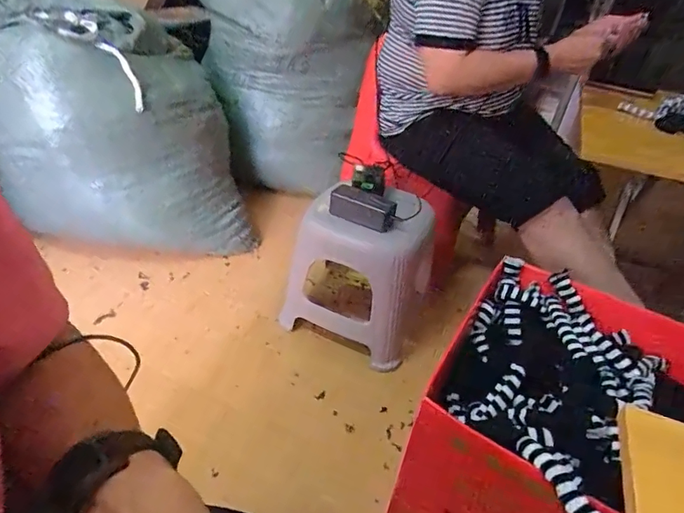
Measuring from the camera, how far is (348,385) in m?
0.98

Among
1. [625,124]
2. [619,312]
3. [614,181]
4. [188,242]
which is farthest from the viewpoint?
[188,242]

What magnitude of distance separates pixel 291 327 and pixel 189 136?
58.4 cm

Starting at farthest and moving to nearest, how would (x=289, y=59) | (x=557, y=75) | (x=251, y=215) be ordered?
(x=251, y=215), (x=289, y=59), (x=557, y=75)

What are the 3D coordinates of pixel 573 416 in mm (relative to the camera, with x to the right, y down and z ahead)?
(290, 201, 569)

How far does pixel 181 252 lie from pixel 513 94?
3.120ft

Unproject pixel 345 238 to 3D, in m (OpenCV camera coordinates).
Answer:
(0.008, -0.038, 0.941)

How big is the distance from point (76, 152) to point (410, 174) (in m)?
0.82

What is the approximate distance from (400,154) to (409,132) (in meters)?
0.09

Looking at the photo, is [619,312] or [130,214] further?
[130,214]

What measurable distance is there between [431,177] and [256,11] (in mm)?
801

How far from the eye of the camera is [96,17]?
115.8cm

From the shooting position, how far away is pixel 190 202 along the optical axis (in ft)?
4.20

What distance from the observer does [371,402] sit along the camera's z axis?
3.101 ft

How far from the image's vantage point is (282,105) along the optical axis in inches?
60.47

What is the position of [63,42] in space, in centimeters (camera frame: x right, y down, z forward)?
(-64.9, -49.7, 105.5)

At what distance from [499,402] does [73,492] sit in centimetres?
47.8

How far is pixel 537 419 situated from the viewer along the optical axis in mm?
583

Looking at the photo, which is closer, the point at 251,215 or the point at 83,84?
the point at 83,84

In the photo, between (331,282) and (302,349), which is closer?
(302,349)

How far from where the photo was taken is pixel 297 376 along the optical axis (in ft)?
3.24

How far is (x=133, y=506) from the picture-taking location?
21.3 centimetres

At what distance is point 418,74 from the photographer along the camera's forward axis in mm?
1162
